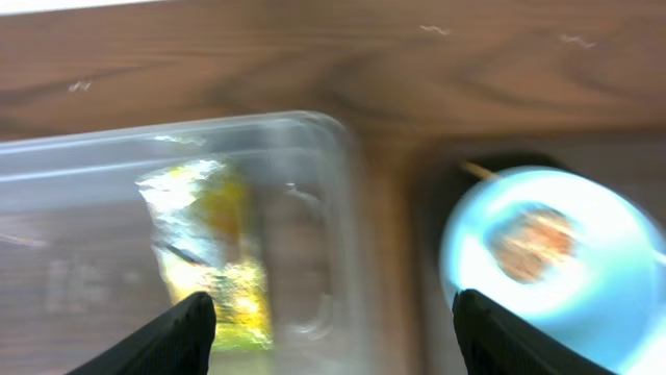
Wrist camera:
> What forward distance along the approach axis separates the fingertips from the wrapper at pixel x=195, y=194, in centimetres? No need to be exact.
I'd say 10 centimetres.
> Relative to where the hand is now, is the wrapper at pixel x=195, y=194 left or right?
Going by the photo, left.
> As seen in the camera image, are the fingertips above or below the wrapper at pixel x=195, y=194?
In the camera image, the fingertips are below the wrapper at pixel x=195, y=194.
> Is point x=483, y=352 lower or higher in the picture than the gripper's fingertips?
Point x=483, y=352 is lower in the picture.
